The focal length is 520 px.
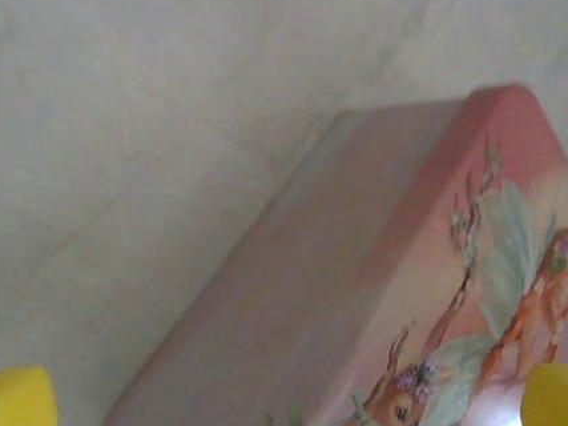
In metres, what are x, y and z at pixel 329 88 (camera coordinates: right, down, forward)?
(0.020, -0.056, 0.233)

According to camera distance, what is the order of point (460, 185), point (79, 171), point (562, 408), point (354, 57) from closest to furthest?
1. point (562, 408)
2. point (460, 185)
3. point (79, 171)
4. point (354, 57)

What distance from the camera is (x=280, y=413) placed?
138mm

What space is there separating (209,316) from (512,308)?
10.5 centimetres

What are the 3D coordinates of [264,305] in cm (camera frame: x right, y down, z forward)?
(-0.7, 3.0, 17.4)

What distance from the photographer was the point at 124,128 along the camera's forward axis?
0.183 metres

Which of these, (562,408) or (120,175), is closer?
(562,408)

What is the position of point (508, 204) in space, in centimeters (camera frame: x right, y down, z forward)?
(7.3, -0.3, 17.0)

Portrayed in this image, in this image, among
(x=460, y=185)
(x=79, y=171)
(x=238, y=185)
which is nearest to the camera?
(x=460, y=185)

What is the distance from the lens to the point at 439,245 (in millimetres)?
153

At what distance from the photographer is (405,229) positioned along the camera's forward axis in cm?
15.2

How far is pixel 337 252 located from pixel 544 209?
0.077 m

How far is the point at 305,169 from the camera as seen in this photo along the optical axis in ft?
0.725

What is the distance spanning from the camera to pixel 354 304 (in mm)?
146

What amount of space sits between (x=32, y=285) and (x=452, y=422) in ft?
0.463

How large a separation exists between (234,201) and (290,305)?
0.200ft

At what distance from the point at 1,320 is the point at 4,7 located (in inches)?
3.89

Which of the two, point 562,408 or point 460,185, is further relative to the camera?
point 460,185

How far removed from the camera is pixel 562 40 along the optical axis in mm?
335

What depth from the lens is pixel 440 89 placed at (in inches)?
10.75

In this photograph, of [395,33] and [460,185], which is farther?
[395,33]

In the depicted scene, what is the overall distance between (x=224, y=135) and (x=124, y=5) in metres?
0.059

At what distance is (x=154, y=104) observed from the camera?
18.9 cm
